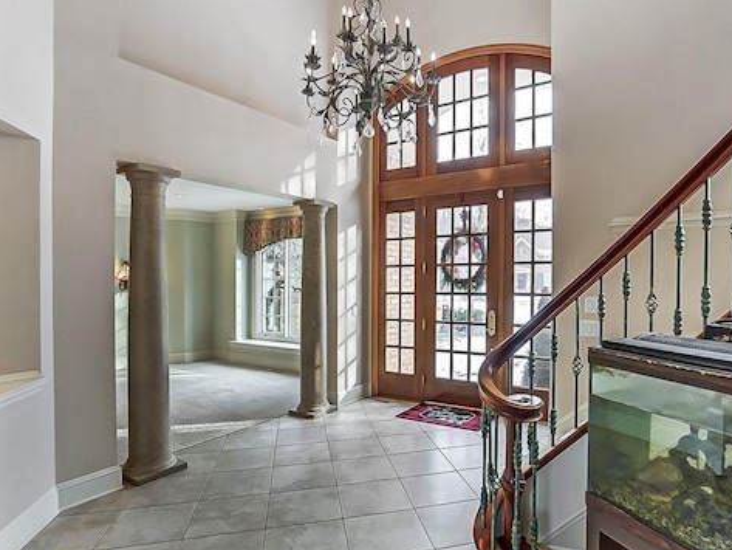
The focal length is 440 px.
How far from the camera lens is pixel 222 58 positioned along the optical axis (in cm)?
431

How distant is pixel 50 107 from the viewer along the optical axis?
3.05 m

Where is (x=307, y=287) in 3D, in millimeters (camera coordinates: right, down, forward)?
(-625, 137, 5030)

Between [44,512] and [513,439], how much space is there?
2920 millimetres

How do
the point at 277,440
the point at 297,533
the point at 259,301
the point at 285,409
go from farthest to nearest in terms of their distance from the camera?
the point at 259,301 > the point at 285,409 > the point at 277,440 > the point at 297,533

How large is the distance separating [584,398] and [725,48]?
8.57 feet

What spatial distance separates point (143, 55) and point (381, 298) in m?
3.45

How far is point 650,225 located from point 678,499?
1.15 metres

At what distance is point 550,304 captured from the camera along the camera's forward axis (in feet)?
6.67

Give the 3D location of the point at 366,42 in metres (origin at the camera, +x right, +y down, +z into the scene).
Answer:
(0.01, -1.50, 2.89)

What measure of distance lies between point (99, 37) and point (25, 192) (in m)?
1.22

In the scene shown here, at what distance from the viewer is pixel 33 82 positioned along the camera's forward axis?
289 cm

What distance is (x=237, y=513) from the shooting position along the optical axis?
118 inches

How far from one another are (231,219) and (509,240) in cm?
543

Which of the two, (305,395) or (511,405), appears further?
(305,395)

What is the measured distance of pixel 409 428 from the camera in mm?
4498

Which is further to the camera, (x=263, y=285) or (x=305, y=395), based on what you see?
(x=263, y=285)

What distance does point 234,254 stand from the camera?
8.33 meters

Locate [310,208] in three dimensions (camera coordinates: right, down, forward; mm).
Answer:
(-591, -741, 5035)

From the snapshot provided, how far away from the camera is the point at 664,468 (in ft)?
4.34

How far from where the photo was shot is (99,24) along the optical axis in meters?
3.31

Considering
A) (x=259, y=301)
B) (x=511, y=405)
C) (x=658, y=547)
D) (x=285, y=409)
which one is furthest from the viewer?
(x=259, y=301)
